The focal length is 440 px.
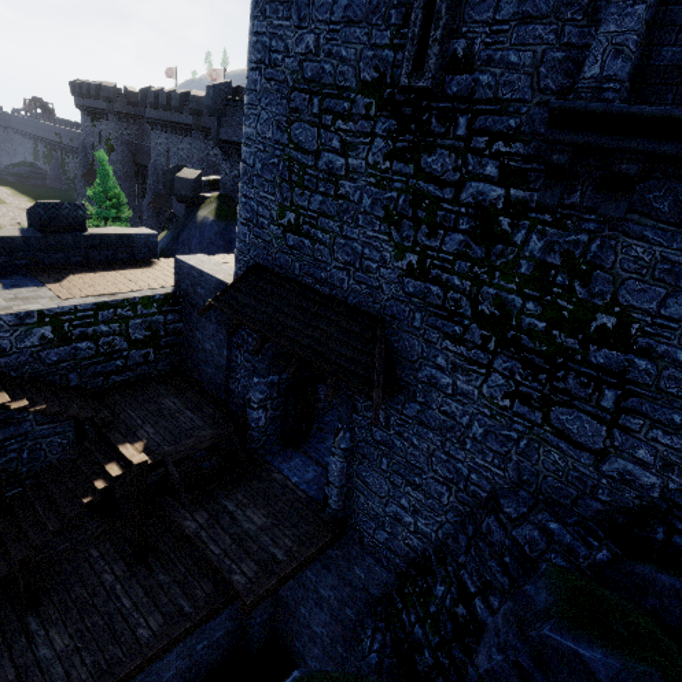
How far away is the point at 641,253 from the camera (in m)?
5.86

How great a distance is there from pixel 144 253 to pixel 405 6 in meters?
12.6

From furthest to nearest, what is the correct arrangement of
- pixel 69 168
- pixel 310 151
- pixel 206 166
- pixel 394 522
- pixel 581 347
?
1. pixel 69 168
2. pixel 206 166
3. pixel 394 522
4. pixel 310 151
5. pixel 581 347

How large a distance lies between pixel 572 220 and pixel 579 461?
151 inches

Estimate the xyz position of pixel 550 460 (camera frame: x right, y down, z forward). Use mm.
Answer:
(3570, 2009, 7368)

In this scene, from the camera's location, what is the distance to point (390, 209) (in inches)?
333

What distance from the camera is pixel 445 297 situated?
8056 millimetres

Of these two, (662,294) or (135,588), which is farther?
(135,588)

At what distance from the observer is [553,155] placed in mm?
5958

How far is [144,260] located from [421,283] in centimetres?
1219

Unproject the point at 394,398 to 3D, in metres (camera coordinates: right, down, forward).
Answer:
(1.17, 1.21, 9.39)

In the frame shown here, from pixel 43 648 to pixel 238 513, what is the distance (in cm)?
470

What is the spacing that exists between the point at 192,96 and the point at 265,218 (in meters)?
39.2

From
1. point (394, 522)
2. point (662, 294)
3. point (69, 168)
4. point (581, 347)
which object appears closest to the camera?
point (662, 294)

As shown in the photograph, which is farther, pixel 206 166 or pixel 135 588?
pixel 206 166

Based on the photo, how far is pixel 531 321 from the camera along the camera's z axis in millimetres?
7083

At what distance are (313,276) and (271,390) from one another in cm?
402

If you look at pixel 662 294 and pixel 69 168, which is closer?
pixel 662 294

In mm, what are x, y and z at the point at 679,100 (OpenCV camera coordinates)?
(4501, -3187, 5522)

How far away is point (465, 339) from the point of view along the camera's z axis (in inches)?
313

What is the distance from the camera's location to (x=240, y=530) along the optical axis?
10.7 metres

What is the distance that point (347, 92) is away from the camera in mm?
8548

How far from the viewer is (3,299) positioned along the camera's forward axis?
11.7 m
